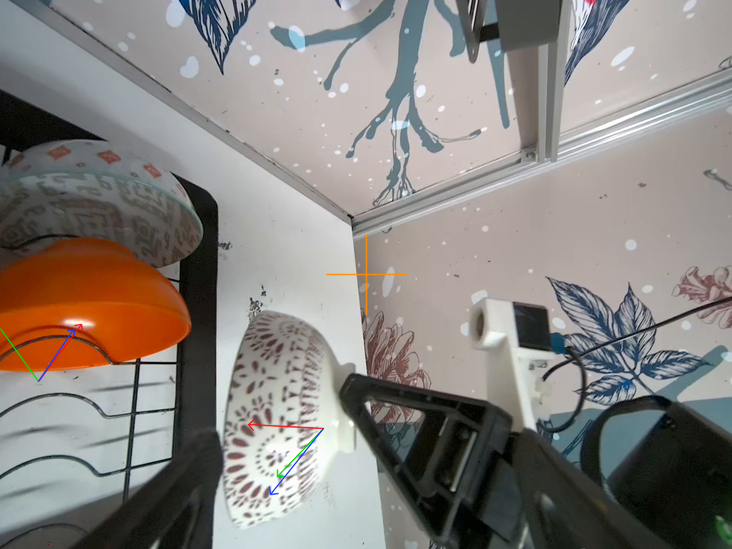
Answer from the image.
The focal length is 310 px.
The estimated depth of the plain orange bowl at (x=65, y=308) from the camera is 15.6 centimetres.
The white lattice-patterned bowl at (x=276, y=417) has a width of 6.5 centimetres.
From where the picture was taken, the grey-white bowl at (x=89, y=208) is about 24.9 centimetres away.
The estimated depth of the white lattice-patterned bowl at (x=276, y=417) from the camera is 14.7 centimetres.
